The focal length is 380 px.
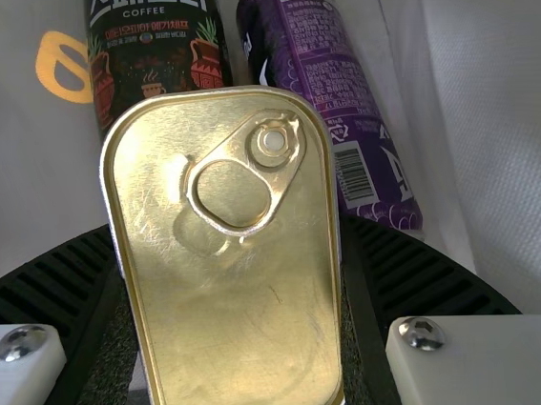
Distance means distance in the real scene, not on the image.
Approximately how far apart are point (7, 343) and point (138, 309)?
0.032m

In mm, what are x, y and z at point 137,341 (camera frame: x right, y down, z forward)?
(-34, 35, 95)

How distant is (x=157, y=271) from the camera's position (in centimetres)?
9.1

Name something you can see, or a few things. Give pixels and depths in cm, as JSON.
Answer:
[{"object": "dark cylinder", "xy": [156, 47], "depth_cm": 15.8}, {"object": "purple cylinder", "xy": [324, 85], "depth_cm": 16.8}]

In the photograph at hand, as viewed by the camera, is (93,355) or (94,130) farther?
(94,130)

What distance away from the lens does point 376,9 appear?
255 mm

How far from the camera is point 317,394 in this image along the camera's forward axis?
0.101 meters

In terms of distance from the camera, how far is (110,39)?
0.525 feet

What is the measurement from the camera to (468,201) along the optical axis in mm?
214

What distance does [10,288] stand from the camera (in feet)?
0.258

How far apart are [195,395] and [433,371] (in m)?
0.066

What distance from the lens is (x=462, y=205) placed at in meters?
0.213

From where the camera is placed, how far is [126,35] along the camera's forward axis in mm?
159

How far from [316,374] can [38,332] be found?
0.221 ft

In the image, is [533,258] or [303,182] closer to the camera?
[303,182]

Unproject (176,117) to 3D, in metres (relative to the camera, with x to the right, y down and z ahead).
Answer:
(-0.021, -0.019, 0.086)

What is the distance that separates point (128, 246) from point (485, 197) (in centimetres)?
20.3
